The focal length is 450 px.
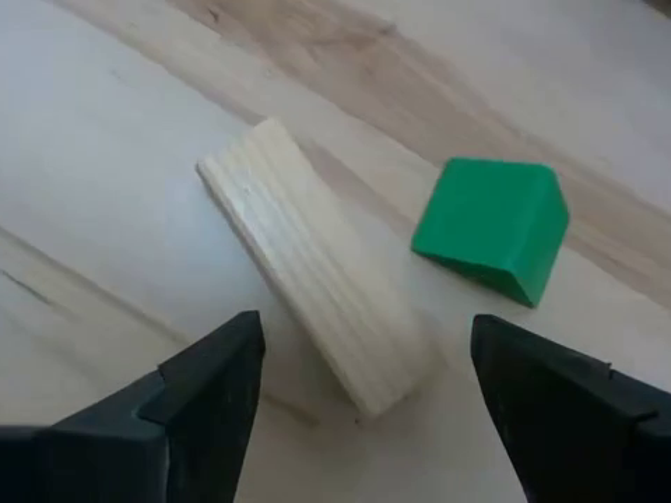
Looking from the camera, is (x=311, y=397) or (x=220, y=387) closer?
(x=220, y=387)

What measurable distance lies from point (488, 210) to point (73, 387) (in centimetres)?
11.8

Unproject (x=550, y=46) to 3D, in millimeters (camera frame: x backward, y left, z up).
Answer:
(-146, -69, 66)

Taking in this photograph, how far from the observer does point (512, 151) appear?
13.9cm

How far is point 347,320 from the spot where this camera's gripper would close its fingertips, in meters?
0.01

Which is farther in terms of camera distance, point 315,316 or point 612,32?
point 612,32

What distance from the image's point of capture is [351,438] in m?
0.12

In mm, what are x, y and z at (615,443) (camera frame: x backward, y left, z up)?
(-61, -38, -26)

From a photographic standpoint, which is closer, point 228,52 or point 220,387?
point 220,387

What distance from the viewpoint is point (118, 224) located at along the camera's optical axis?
0.401ft

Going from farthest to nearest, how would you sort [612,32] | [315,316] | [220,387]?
[612,32] → [315,316] → [220,387]

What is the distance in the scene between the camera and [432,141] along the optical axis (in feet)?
0.45

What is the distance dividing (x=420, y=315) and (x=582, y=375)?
5.7 cm

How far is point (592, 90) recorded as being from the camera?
0.14 m

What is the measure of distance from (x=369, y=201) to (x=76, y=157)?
8.2 centimetres

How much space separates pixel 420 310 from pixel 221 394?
67 millimetres

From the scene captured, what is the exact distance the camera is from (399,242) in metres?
0.13

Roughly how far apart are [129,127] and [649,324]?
162 millimetres

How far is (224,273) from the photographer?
0.405 feet

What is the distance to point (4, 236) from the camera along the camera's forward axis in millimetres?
118

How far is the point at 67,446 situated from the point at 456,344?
0.349 ft

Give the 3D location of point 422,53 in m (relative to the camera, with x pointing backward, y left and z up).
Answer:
(-0.140, -0.027, 0.061)

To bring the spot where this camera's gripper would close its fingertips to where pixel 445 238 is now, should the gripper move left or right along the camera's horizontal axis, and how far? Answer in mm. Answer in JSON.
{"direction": "right", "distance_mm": 21}

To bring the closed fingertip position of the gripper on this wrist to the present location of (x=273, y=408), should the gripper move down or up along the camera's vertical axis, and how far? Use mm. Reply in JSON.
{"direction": "down", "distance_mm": 22}

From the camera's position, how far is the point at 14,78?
12.5 centimetres

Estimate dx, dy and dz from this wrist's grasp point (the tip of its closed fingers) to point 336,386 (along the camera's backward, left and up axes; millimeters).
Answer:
(-13, 9, -17)

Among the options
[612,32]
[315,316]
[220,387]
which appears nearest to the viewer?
[220,387]
